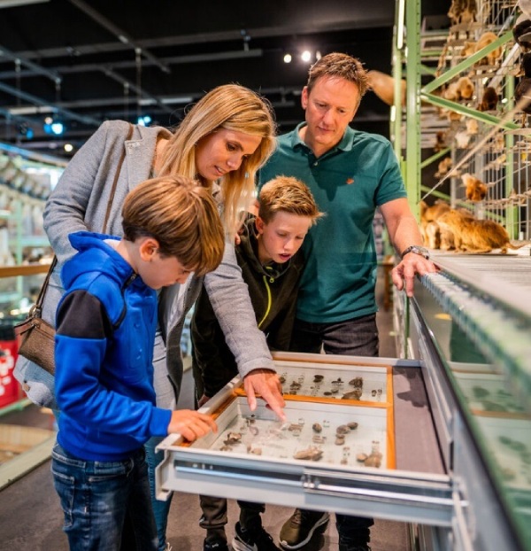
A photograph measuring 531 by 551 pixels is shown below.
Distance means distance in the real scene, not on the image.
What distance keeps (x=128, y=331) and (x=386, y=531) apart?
1785mm

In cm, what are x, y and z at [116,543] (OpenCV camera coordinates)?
(-37, 66, 128)

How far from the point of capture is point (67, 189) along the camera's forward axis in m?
1.44

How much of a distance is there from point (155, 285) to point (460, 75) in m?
4.45

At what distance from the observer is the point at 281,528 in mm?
2162

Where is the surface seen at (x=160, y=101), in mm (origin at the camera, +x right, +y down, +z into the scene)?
(-2227, -3693, 11125)

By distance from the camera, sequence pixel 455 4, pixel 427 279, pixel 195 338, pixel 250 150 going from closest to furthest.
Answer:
pixel 427 279, pixel 250 150, pixel 195 338, pixel 455 4

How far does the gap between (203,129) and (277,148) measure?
0.66m

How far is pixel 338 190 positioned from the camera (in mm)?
1958

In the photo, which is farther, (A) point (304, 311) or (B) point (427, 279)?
(A) point (304, 311)

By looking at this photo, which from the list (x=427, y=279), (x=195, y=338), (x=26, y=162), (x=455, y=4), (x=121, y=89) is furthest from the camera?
(x=121, y=89)

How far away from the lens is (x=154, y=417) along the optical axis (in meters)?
1.11

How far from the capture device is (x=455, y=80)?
435cm

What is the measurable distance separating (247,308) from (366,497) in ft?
2.64

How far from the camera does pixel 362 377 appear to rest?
1.51 m

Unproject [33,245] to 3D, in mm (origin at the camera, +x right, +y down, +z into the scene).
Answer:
(-3356, -428, 7566)

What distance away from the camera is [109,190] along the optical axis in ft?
4.82

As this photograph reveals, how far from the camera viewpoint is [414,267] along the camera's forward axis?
1.50m

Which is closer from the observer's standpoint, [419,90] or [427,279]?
[427,279]

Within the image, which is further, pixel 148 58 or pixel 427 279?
pixel 148 58

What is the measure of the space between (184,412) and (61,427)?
0.38 m

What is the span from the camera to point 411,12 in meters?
2.92

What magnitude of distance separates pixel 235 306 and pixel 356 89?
0.89 m
